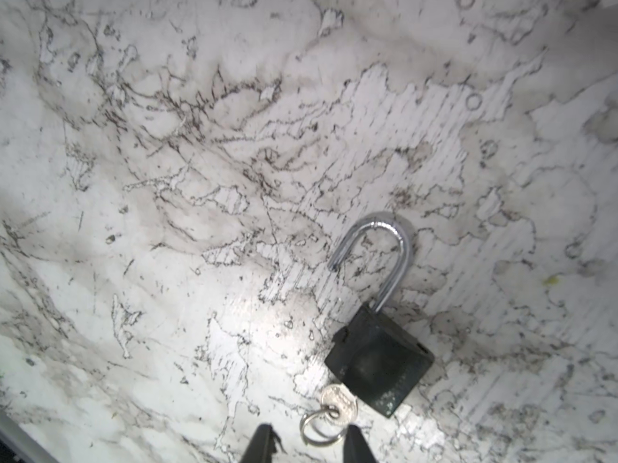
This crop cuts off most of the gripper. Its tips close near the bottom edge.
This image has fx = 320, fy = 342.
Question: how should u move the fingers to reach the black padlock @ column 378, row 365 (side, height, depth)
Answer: 2.6cm right / 0.4cm up / 2.6cm forward

